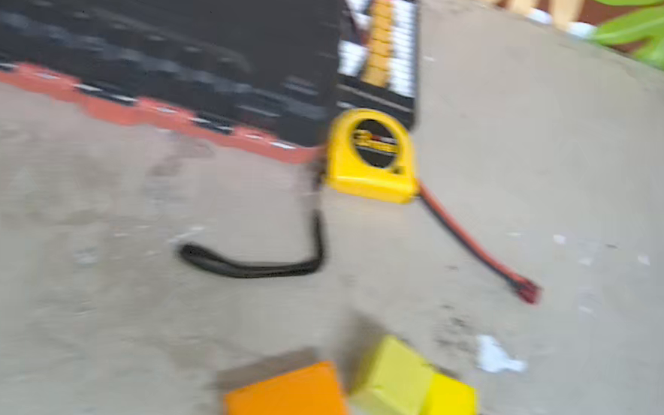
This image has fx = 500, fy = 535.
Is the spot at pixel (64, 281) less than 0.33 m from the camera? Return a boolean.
true
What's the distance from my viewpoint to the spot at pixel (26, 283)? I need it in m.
0.239 m.
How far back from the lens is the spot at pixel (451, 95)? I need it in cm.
That's 42.5 cm.
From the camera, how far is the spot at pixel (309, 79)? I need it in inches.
Its depth is about 11.5 in.
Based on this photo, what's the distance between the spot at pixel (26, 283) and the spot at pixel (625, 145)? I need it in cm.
That's roughly 47.7 cm.
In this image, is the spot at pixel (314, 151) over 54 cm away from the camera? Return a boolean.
false
